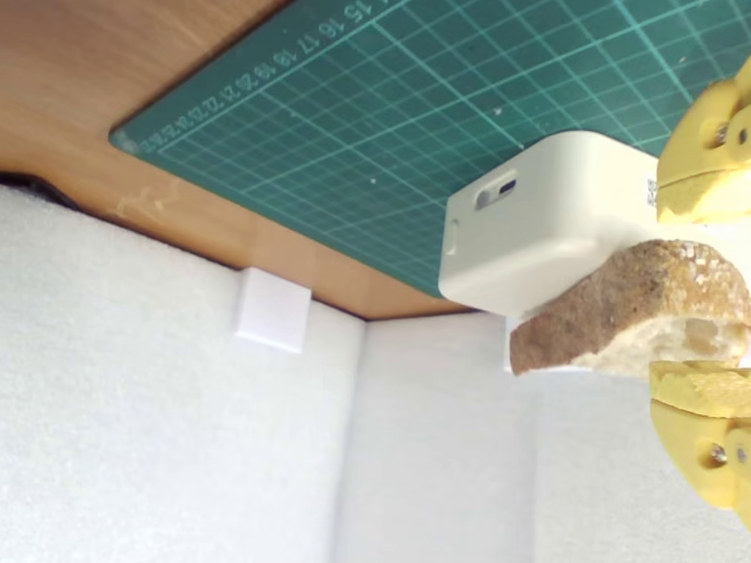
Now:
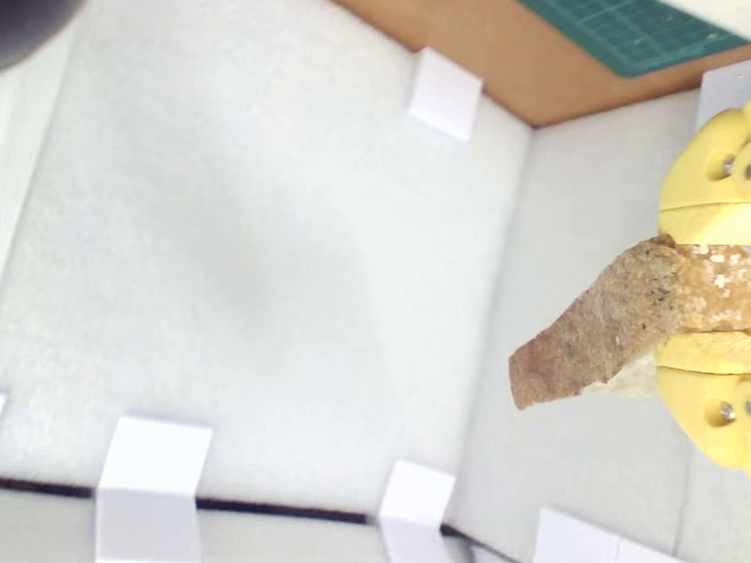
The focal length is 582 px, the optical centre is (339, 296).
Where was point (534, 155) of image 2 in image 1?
[369, 345]
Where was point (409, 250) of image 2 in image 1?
[248, 475]
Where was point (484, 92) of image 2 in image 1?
[314, 298]
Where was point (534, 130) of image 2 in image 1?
[367, 323]
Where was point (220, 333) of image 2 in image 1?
out of view
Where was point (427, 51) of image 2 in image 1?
[251, 269]
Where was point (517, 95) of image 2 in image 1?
[346, 299]
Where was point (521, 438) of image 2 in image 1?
out of view
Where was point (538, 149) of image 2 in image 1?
[372, 340]
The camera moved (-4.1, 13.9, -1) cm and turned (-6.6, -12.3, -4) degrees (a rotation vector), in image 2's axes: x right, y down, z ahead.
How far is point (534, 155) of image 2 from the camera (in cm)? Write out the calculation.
Match in image 1: (369, 345)
Lens distortion: small
Without the rotation = (369, 345) rotated by (6.6, 12.3, 4) degrees = (496, 285)
Parallax in y = 285 − 155 = 130 px
Pixels from centre = 285 − 296 = -11 px
Depth = (focal length × move down − pixels from centre × move ahead) ÷ parallax = (582 × 13.9 − (-11) × (-1)) ÷ 130 = (8089.8 − 11) ÷ 130 = 8078.8 ÷ 130 = 62.1 cm
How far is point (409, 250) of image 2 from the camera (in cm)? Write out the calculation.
Match in image 1: (248, 475)
Lens distortion: small
Without the rotation = (248, 475) rotated by (6.6, 12.3, 4) degrees = (365, 400)
Parallax in y = 400 − 250 = 150 px
Pixels from centre = 400 − 296 = 104 px
Depth = (focal length × move down − pixels from centre × move ahead) ÷ parallax = (582 × 13.9 − 104 × (-1)) ÷ 150 = (8089.8 − (-104)) ÷ 150 = 8193.8 ÷ 150 = 54.6 cm
